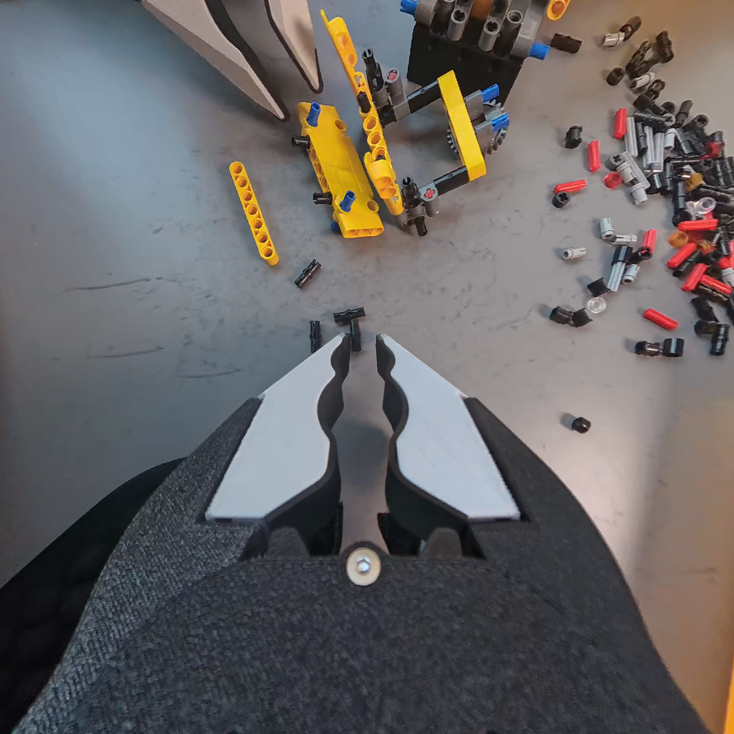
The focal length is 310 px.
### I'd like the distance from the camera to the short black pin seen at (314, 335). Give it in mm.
Close to 154 mm.

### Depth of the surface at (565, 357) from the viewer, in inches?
The surface at (565, 357) sits about 6.3 in away.

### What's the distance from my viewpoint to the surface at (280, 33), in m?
Approximately 0.132 m.

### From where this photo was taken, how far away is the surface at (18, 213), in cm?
Estimated at 16.2 cm.

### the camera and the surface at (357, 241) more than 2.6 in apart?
yes

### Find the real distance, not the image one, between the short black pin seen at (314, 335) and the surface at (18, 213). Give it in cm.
I'd say 17.1 cm.

